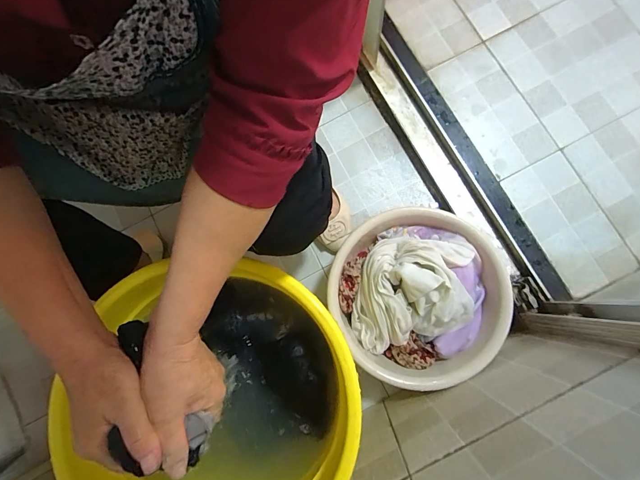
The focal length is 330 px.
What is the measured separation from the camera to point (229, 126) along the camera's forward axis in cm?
23.2

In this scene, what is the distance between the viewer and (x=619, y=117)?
28.37 inches

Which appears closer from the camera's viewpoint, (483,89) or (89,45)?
(89,45)

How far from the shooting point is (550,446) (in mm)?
328

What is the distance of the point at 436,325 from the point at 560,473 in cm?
30.1

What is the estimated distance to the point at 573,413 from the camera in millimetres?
356

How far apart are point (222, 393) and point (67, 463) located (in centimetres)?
24.0

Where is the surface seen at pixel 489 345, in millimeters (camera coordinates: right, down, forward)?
(301, 187, 587)

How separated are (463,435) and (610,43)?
916 mm

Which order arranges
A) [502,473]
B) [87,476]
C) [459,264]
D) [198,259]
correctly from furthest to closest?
[459,264] > [87,476] > [502,473] > [198,259]

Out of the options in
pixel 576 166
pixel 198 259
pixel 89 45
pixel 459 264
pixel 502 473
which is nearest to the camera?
pixel 89 45

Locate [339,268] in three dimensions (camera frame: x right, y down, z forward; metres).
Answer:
(0.038, 0.055, 0.629)

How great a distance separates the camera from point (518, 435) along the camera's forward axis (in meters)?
0.367

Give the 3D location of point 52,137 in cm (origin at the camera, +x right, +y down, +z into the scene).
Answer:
(-30.3, -11.5, 37.9)

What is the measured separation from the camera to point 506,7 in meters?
0.817

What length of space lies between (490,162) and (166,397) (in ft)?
2.431

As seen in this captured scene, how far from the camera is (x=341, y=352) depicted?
38.2cm

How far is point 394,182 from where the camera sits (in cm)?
75.5

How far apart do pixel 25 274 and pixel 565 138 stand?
36.28 inches

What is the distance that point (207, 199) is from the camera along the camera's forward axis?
0.853 ft

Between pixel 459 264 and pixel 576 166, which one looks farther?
pixel 576 166

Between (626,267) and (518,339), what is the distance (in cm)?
29.2

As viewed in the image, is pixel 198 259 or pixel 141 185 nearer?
pixel 198 259
